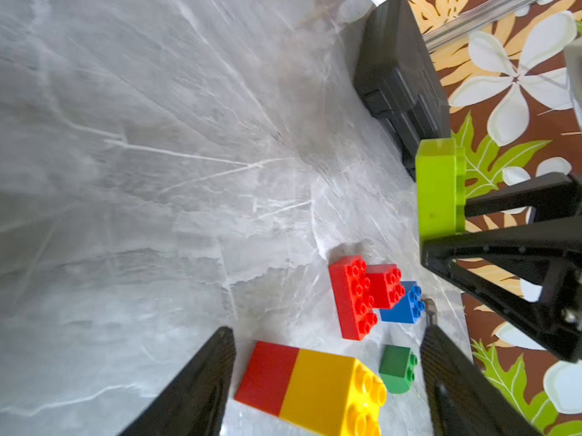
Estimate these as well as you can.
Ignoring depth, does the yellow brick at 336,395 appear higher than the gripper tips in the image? No.
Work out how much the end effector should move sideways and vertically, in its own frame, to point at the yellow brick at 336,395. Right by 0.4 cm, then down by 5.4 cm.
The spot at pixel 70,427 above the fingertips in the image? No.
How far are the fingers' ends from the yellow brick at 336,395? 5.6 cm.
